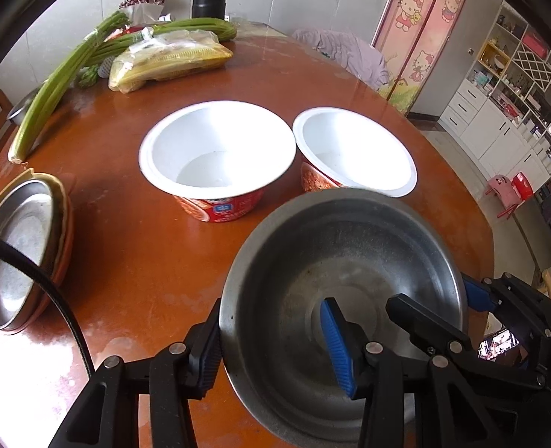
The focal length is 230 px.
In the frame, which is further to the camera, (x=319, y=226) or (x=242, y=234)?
(x=242, y=234)

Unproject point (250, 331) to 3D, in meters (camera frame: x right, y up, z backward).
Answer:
(-0.012, -0.051, -0.101)

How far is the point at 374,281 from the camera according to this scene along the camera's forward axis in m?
0.144

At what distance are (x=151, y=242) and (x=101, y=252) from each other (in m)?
0.047

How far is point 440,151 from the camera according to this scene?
183.4 cm

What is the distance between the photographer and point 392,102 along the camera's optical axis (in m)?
1.708

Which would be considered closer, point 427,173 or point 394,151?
point 394,151

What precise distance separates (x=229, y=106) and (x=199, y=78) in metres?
0.214

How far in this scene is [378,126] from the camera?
0.193 meters

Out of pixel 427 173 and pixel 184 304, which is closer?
pixel 184 304

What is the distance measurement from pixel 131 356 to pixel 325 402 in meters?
0.124

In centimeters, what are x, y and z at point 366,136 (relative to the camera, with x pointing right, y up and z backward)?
(8.8, 8.6, -20.2)

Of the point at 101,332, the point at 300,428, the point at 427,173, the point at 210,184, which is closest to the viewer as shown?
the point at 300,428

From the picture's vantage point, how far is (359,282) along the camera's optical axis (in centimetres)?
14.5

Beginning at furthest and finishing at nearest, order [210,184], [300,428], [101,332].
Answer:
[210,184] > [101,332] > [300,428]

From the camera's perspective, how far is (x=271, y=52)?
1.410ft

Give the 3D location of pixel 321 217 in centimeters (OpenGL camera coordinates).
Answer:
(2.6, 0.4, -12.9)

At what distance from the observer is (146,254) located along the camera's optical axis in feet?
0.496

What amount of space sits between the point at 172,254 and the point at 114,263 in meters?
0.050

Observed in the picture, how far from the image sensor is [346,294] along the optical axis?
0.142 meters

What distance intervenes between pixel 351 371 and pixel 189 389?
5.5 cm

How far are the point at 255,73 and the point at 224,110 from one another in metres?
0.234

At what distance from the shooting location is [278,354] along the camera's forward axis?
4.51 inches
